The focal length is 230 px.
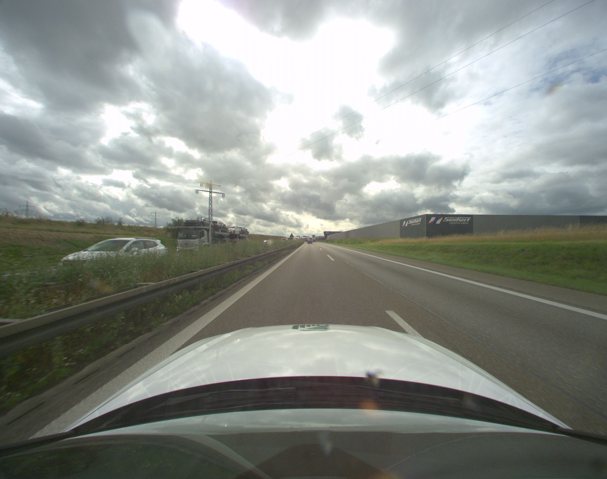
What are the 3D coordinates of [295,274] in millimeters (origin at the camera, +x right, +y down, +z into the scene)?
(-530, 1586, 9972)

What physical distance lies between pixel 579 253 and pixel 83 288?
16.3 meters

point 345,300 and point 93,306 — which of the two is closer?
point 93,306

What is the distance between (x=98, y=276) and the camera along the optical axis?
15.5 feet

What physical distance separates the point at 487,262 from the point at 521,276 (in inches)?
179

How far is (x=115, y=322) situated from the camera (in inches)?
139

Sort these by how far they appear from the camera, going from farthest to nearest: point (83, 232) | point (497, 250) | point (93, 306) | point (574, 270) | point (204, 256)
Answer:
point (83, 232) → point (497, 250) → point (574, 270) → point (204, 256) → point (93, 306)

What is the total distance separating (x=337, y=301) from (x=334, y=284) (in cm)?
225

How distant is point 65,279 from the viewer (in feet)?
14.7

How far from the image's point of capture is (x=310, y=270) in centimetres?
1144

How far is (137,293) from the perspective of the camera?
371 cm

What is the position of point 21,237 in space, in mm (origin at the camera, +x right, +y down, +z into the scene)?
(-20850, -88, 16550)

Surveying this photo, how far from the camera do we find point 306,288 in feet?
23.4

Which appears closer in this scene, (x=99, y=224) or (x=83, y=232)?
(x=83, y=232)

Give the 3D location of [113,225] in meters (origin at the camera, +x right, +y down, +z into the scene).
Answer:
(-28.19, -1.88, 33.05)

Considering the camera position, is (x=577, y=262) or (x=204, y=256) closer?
(x=204, y=256)

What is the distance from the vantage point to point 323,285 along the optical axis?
7598 millimetres

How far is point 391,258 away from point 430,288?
11.6m

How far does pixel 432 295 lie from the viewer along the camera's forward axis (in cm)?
600

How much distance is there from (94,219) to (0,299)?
3679cm

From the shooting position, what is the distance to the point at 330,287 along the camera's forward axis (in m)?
7.20

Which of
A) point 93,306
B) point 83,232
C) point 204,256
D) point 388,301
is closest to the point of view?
point 93,306

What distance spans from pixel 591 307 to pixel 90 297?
9427mm
